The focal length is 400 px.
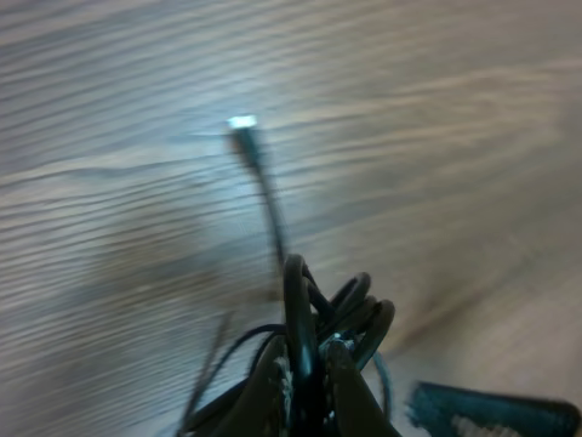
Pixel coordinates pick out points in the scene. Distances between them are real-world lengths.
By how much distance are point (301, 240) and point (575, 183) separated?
0.856 feet

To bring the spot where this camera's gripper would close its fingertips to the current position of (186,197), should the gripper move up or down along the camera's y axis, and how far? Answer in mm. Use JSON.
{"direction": "up", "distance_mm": 47}

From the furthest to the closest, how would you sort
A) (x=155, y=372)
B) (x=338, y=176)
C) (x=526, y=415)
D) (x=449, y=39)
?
(x=449, y=39), (x=338, y=176), (x=155, y=372), (x=526, y=415)

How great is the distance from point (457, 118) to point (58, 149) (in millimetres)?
277

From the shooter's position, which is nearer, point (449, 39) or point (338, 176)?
point (338, 176)

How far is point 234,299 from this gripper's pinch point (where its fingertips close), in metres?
0.171

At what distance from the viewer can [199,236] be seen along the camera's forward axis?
0.254m

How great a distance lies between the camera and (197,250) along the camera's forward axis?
254mm

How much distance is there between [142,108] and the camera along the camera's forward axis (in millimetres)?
245

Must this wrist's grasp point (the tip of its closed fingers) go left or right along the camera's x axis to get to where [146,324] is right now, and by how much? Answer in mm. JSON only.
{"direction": "left", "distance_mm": 94}

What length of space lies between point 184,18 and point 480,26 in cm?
23.0

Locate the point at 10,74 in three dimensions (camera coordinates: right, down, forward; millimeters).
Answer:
(-155, -80, 228)

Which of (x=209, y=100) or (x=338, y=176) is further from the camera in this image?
(x=338, y=176)

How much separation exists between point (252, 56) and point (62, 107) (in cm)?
11.8

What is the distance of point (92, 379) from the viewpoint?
239 mm

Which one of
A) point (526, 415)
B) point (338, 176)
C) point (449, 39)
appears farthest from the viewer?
point (449, 39)

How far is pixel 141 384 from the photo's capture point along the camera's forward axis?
24.6cm

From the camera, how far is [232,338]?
0.853 ft

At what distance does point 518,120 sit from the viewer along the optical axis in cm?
31.9

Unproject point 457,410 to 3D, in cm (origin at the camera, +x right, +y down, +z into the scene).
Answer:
(8.4, 9.7, 19.3)

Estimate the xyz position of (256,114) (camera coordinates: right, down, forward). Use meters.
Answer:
(-0.022, -0.069, 0.263)

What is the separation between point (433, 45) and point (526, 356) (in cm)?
27.0

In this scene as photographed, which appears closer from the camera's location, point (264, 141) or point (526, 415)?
point (526, 415)

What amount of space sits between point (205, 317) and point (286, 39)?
0.192 metres

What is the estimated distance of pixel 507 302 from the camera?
0.318m

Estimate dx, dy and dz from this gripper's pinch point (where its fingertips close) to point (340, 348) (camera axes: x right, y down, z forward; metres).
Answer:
(0.005, -0.006, -0.011)

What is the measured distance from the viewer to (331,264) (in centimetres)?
27.7
